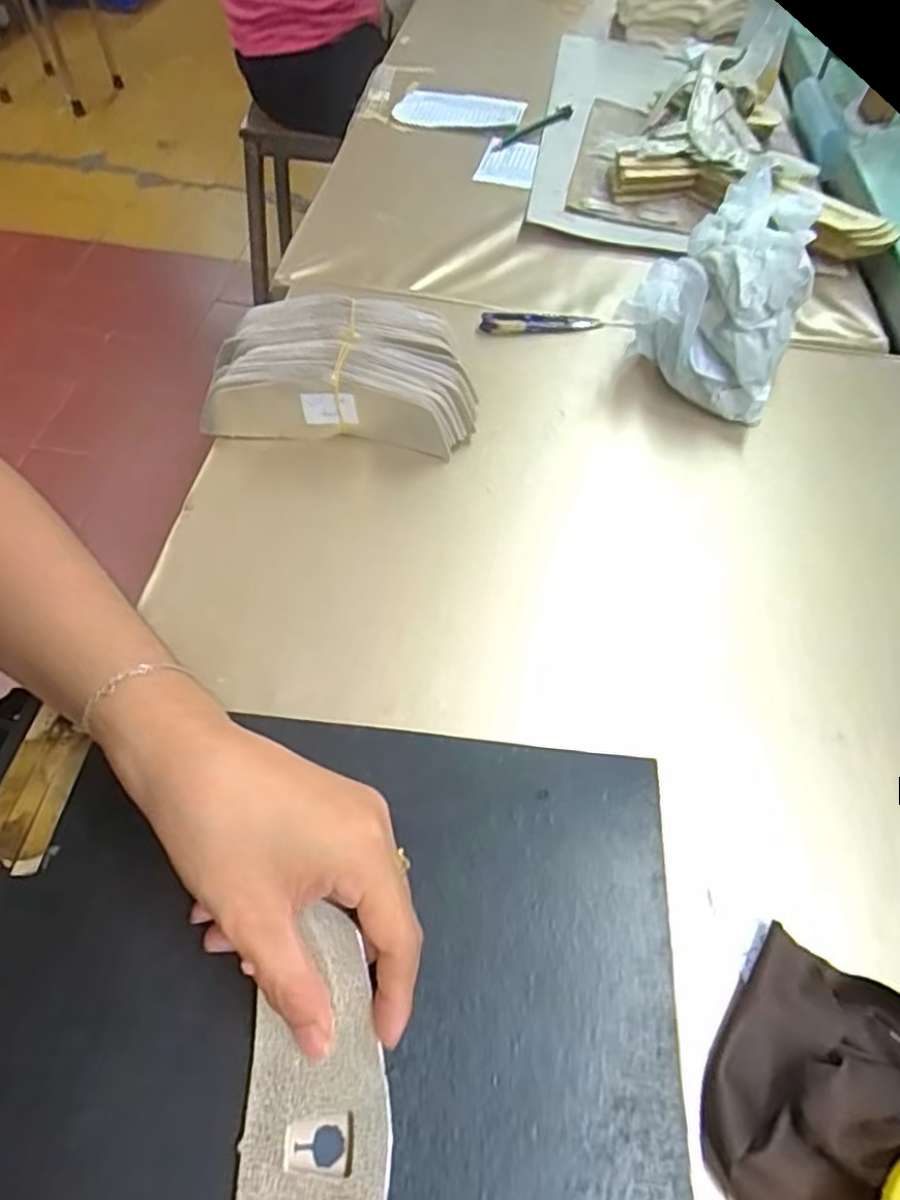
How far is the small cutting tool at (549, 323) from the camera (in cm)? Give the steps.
Edge pixels: (478, 324), (604, 324)
Physical size across the line of sight: about 10.4 cm
Size in the image = 604 - 478 = 126 px
Focal length: about 660 px
Distance from the camera = focal length * physical size / size in the image = 660 * 10.4 / 126 = 54.5 cm
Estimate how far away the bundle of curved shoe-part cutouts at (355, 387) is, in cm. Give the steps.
Edge pixels: (212, 373), (477, 399)
Physical size across the line of sight: about 18.6 cm
Size in the image = sqrt((477 - 212)^2 + (399 - 373)^2) = 266 px
Distance from the camera = focal length * physical size / size in the image = 660 * 18.6 / 266 = 46.2 cm
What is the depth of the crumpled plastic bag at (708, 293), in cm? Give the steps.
Edge pixels: (811, 199), (671, 389)
Physical size across the line of sight: about 18.1 cm
Size in the image = sqrt((811 - 671)^2 + (389 - 199)^2) = 236 px
Distance from the camera = focal length * physical size / size in the image = 660 * 18.1 / 236 = 50.6 cm
